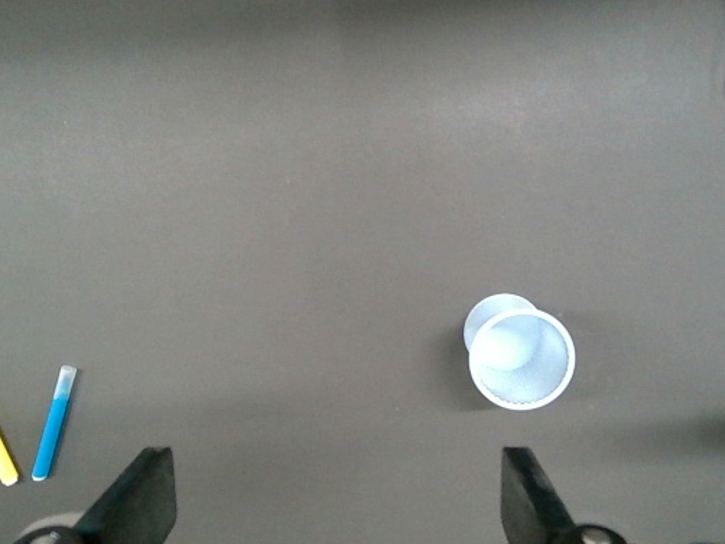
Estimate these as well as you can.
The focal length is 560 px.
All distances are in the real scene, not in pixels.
Length of the straight line joining the point at (2, 308) and the point at (561, 385)?
It's about 57.6 centimeters.
Length of the straight line joining the point at (379, 319) and the point at (244, 260)?
It's about 15.2 centimeters.
Length of the straight line joining the point at (647, 283) and the point at (334, 247)?
It's about 32.1 centimeters.
Camera distance of the point at (379, 319)?
Depth: 58.1 centimeters.
